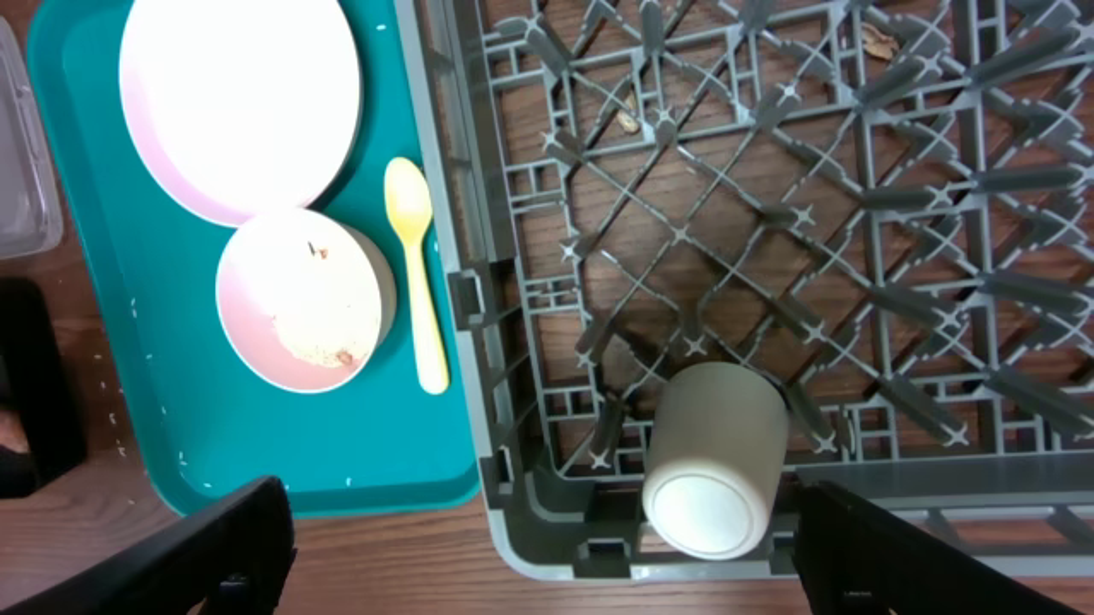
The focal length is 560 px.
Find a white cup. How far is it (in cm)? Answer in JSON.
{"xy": [723, 421], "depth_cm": 26.8}
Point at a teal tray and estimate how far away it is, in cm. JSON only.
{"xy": [366, 446], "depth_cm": 41.5}
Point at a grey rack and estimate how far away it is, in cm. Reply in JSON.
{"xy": [867, 178], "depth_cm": 29.8}
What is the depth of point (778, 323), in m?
0.326
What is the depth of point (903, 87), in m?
0.252
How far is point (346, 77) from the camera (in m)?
0.364
